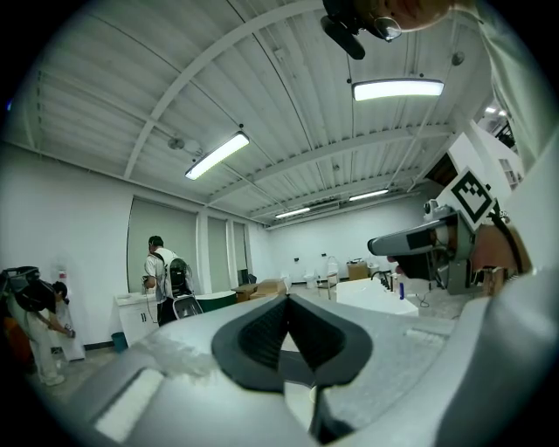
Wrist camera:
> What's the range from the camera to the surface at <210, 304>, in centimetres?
Approximately 202.8 cm.
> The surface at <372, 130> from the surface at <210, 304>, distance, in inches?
They're about 160.3 in apart.
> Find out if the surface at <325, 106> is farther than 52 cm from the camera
yes
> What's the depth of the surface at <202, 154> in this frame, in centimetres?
Maybe 154.2 cm.
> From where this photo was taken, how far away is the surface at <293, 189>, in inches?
Looks like 132.4 in.
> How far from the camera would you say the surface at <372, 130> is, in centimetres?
158.6 cm.
